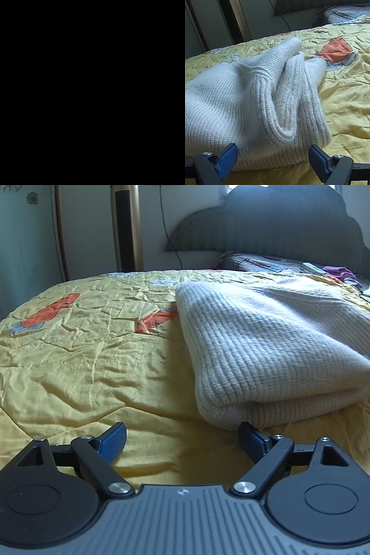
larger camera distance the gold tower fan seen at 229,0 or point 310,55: The gold tower fan seen at 229,0.
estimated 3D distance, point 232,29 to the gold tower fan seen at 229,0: 19.1 centimeters.
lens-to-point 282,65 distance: 23.5 centimeters.
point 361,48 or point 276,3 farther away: Point 276,3.
